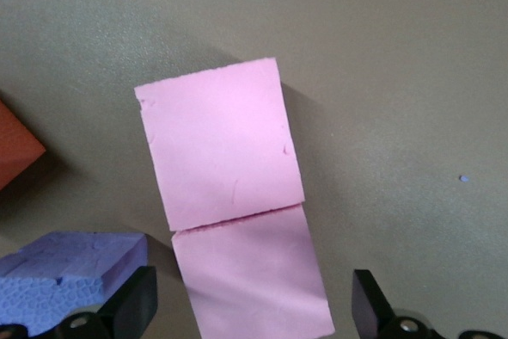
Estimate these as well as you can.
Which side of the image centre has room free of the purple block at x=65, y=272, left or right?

Right

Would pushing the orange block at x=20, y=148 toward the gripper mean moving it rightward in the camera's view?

Yes

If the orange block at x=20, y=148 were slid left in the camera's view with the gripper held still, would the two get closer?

No

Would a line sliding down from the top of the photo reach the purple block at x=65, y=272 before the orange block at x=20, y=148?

No

